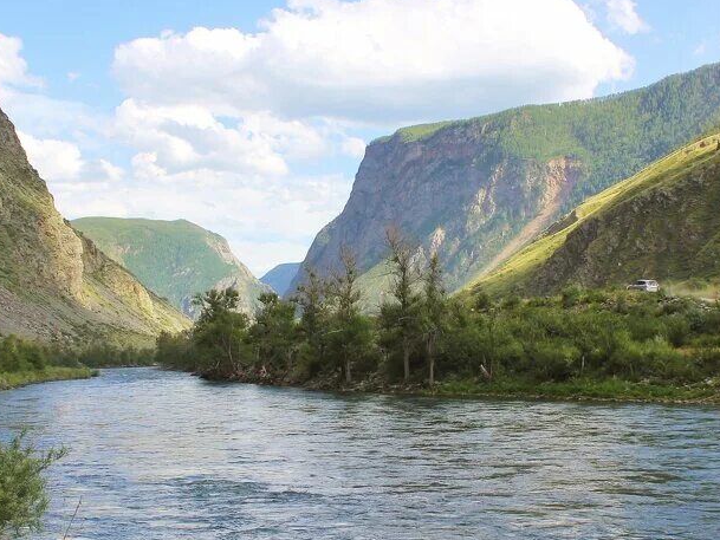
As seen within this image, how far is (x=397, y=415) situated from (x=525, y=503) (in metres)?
30.3

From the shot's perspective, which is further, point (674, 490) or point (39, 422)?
point (39, 422)

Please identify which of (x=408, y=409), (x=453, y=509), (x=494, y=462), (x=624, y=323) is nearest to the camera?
(x=453, y=509)

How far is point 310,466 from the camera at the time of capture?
33.8m

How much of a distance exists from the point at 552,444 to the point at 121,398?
45716 mm

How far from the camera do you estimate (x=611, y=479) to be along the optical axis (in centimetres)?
2894

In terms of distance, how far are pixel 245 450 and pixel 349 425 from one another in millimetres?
11069

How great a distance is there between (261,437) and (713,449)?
20.7 metres

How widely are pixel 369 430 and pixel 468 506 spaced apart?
21.7 meters

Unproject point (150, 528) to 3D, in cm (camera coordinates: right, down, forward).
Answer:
(-532, 659, 2253)

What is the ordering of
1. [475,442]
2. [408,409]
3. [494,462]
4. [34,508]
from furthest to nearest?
[408,409] → [475,442] → [494,462] → [34,508]

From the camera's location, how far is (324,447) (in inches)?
1556

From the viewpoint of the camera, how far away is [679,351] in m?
64.0

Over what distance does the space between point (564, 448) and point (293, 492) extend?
44.6 feet

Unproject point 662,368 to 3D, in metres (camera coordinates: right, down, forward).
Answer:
(20.94, 6.85, 62.85)

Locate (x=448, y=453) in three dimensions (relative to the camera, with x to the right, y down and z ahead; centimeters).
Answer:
(358, 743, 3630)

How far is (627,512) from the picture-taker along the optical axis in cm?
2353

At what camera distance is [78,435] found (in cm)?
4447

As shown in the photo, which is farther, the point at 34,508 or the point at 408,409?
the point at 408,409

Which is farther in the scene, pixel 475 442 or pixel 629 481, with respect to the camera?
pixel 475 442

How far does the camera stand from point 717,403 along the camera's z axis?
55.4 metres

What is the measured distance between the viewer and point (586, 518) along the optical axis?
75.4 feet

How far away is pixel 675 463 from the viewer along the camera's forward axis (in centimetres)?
3174
